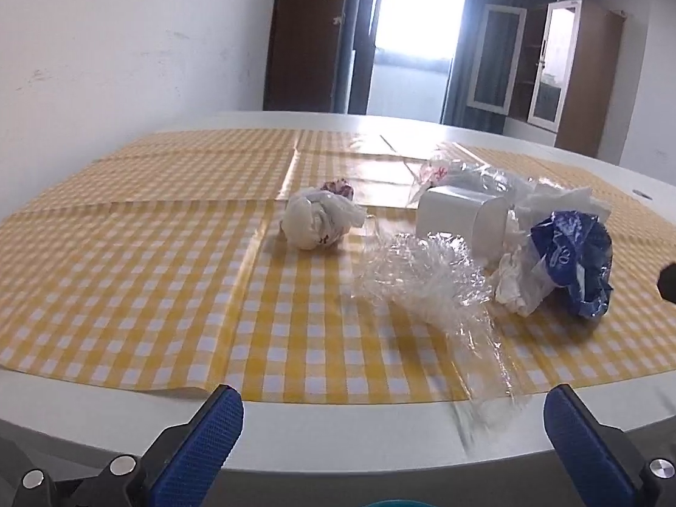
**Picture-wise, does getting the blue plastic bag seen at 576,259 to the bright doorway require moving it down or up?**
Up

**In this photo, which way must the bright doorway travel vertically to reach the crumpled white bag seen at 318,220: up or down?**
Down

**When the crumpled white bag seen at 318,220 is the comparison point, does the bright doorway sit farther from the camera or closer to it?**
Farther

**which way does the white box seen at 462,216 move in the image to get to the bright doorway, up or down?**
Up

